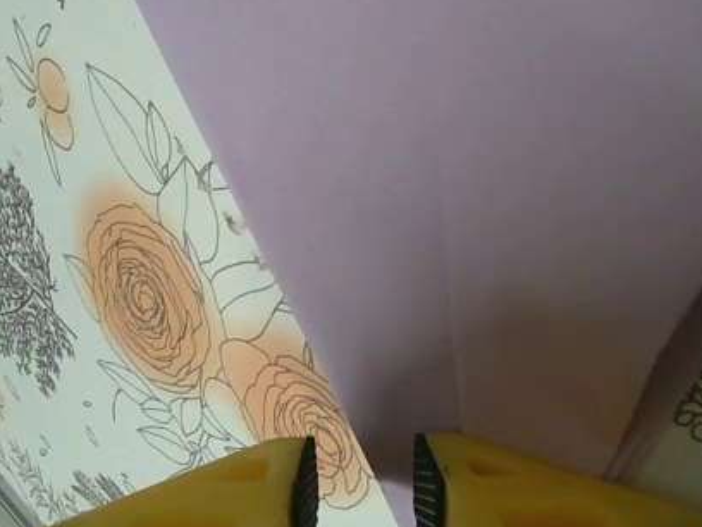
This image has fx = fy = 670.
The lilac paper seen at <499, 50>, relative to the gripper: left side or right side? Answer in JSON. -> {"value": "right"}
